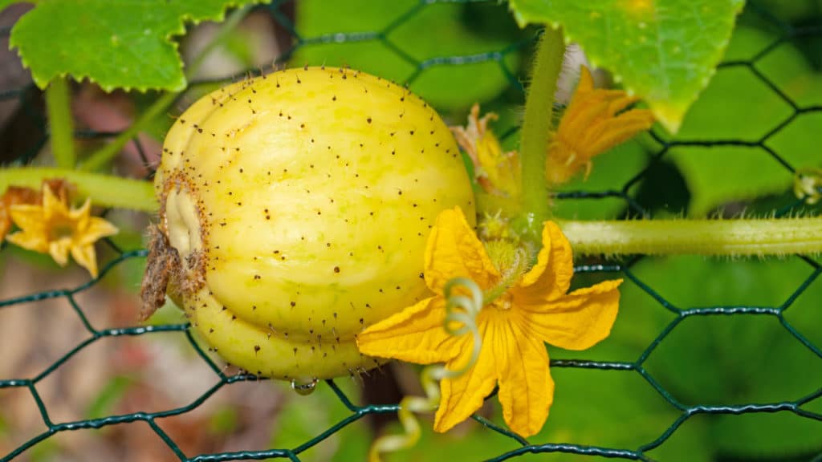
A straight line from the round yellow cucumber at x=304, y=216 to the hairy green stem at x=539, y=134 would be 1.8 inches long.
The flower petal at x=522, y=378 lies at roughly 8.5 inches from the camera.
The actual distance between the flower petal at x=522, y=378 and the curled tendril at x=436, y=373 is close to 0.8 inches.
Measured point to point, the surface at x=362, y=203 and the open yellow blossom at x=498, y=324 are 1.2 inches apart.
